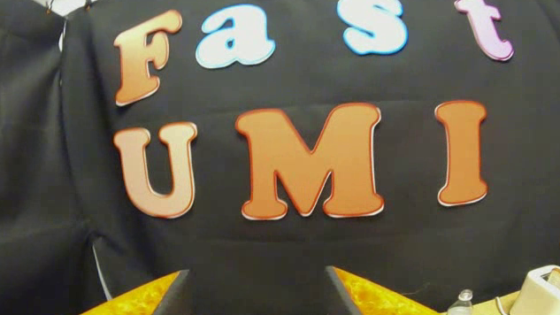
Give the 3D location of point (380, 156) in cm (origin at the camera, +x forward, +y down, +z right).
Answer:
(64.5, -0.3, 24.2)

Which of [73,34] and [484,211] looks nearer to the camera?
[484,211]

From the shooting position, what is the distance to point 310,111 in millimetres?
673

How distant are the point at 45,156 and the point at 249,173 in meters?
0.721

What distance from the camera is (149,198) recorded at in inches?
30.72

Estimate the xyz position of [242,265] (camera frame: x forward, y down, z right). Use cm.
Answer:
(72.1, 33.7, -9.7)

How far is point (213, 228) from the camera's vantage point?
0.735 meters

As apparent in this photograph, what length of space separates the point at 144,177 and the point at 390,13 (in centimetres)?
90.4

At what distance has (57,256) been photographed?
664mm

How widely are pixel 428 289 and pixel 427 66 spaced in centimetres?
64.1

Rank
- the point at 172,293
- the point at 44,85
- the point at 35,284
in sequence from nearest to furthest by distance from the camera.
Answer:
1. the point at 172,293
2. the point at 35,284
3. the point at 44,85

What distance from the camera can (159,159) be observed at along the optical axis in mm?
770

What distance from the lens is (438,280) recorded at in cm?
56.3

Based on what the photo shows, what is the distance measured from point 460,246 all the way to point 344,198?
0.342 metres

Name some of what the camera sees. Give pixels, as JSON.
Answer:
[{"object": "white toaster", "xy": [545, 301]}]

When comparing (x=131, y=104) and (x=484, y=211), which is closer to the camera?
(x=484, y=211)

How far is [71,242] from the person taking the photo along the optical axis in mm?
745

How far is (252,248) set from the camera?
714 millimetres
